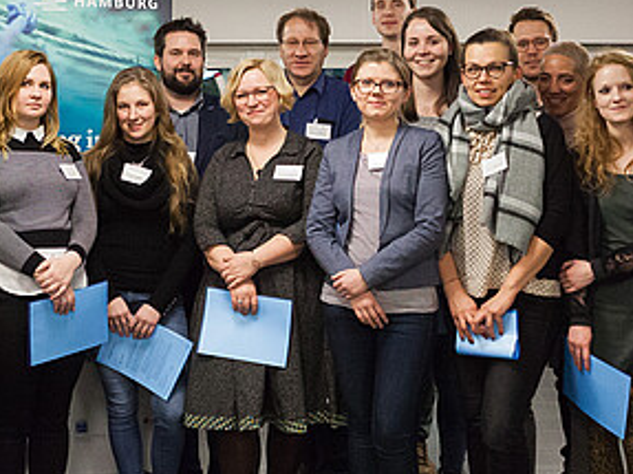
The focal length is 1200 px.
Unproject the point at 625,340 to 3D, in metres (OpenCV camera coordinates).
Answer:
(0.87, 0.29, 3.41)

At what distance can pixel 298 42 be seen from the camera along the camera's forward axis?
4.32 m

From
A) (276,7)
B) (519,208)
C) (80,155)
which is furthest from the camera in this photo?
(276,7)

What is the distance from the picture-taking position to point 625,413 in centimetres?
333

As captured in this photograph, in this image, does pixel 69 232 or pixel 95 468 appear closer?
pixel 69 232

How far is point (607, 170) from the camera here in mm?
3406

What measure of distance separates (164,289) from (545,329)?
120 cm

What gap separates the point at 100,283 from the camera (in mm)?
3725

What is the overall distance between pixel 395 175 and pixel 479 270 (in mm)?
361

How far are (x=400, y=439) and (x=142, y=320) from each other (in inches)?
35.9

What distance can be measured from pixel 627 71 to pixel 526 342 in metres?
0.81

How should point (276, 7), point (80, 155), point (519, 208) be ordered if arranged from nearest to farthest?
point (519, 208), point (80, 155), point (276, 7)

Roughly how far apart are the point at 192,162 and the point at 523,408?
1.37 meters

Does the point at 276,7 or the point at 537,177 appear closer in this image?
the point at 537,177

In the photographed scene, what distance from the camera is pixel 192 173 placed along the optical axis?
152 inches

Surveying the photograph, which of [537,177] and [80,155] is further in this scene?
[80,155]

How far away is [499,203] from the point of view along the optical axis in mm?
3341

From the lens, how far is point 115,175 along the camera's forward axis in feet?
12.4

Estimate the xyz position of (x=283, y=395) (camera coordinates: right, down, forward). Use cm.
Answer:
(-10, 47, 361)

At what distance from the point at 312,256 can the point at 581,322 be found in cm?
82

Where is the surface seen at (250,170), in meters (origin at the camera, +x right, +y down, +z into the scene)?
(-0.20, -0.20, 3.63)

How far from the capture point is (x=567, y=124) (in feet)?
12.8

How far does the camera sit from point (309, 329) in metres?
3.63
